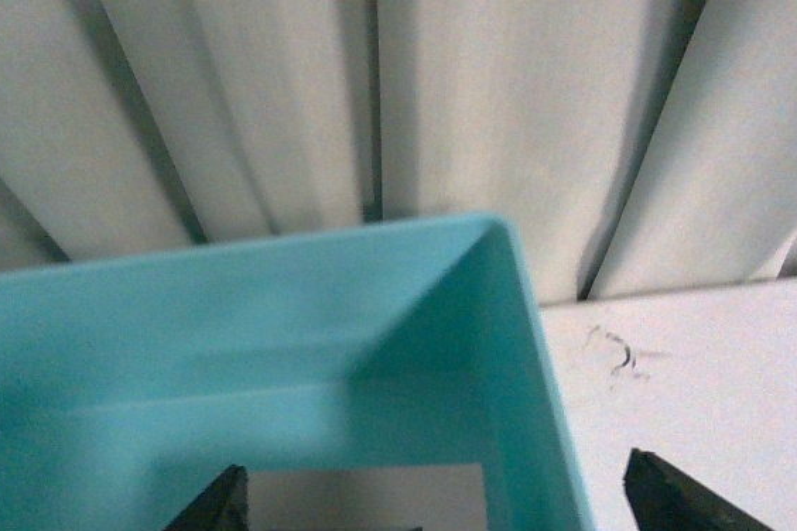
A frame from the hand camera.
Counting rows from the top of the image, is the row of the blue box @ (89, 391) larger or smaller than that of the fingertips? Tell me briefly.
The row number is smaller for the blue box @ (89, 391).

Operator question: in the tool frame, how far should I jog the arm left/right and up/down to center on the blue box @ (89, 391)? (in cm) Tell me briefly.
You'd move 16.4 cm left and 10.9 cm down.

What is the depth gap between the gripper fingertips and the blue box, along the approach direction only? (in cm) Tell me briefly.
It's 18.2 cm.

